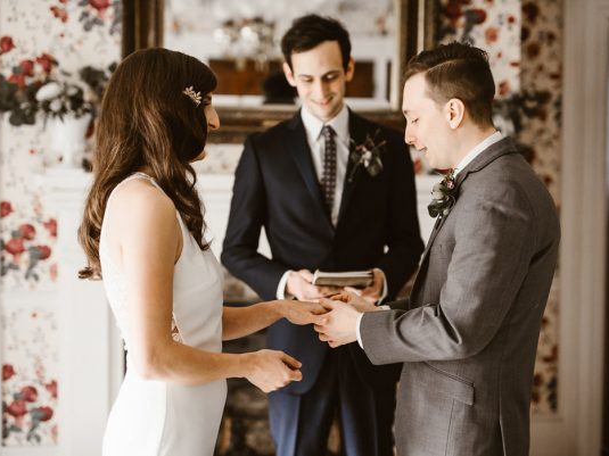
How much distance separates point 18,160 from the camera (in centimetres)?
352

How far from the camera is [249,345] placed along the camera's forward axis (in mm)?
3782

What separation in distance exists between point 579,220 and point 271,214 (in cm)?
231

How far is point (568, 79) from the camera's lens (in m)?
3.83

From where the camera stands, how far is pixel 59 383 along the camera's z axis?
11.3 feet

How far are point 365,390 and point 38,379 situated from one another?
7.03 ft

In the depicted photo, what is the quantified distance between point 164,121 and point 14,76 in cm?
231

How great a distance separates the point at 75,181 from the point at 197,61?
1895mm

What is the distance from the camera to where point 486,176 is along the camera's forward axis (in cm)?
151

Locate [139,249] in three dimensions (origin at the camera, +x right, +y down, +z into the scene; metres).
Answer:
(-0.32, 0.04, 1.34)

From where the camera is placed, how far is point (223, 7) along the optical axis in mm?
3513

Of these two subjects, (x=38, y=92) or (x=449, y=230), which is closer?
(x=449, y=230)

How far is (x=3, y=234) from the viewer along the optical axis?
354 cm

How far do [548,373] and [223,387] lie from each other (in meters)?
2.83

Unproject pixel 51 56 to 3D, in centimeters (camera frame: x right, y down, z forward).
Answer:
(-124, -84, 341)

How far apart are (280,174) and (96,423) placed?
1840 millimetres

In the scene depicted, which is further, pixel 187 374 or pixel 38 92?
pixel 38 92

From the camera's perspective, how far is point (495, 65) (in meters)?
3.51

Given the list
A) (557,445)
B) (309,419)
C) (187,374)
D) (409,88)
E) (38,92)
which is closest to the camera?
(187,374)

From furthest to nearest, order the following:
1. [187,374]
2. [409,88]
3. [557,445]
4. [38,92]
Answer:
[557,445] > [38,92] > [409,88] > [187,374]

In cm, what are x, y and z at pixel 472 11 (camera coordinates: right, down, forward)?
(86, -111, 353)

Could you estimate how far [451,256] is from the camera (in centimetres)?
159

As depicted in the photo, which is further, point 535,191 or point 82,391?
point 82,391
